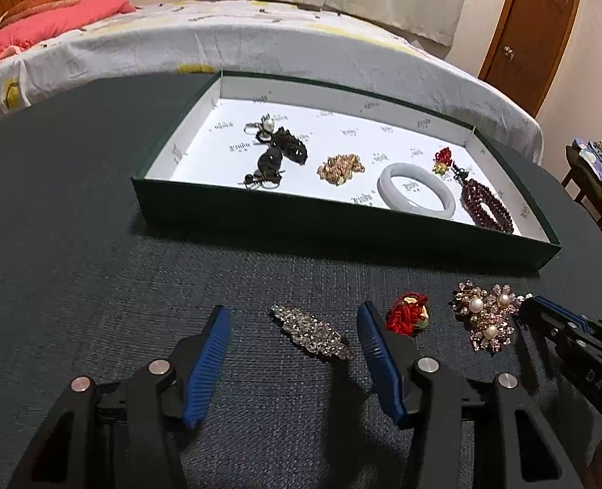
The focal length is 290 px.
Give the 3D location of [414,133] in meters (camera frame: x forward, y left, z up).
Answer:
(0.312, -0.140, 0.137)

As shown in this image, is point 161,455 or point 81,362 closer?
point 161,455

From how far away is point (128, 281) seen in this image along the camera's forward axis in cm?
13.1

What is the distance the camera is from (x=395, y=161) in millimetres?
253

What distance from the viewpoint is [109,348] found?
0.105m

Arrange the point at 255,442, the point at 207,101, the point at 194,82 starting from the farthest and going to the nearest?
the point at 194,82 > the point at 207,101 > the point at 255,442

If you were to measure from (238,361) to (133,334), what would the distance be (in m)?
0.053

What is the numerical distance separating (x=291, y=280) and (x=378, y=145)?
0.618 ft

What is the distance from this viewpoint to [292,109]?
0.943 ft

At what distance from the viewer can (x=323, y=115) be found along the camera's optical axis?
0.291 m

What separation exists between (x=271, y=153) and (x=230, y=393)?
16.1 centimetres

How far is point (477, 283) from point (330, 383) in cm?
13.0

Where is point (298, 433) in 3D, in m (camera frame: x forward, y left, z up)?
(0.101, 0.000, -0.080)

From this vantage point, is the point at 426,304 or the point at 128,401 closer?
the point at 128,401

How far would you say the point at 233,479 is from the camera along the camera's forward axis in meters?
0.083

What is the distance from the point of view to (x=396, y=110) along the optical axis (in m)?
0.299

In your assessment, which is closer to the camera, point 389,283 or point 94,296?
point 94,296

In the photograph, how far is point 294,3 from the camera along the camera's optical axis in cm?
124.9

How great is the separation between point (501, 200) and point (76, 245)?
15.15 inches

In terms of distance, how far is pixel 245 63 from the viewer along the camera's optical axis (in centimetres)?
42.6

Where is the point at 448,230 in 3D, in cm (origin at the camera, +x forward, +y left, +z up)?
(15.5, -9.0, 0.8)

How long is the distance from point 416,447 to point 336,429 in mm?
66

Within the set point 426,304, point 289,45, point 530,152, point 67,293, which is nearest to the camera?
point 67,293
